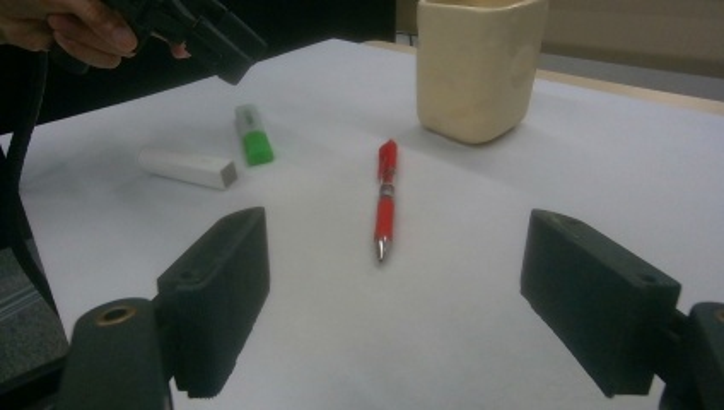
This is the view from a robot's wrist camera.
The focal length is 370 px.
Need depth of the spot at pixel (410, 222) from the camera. 25 cm, roughly.
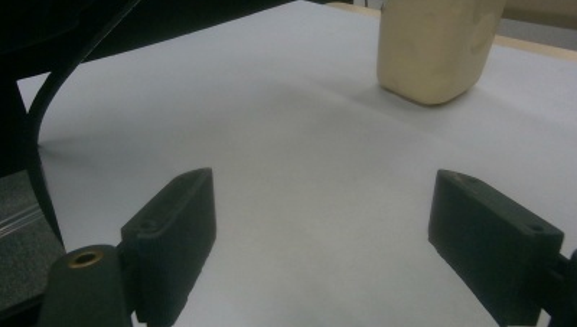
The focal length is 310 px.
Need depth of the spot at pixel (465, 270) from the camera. 8 cm, roughly.
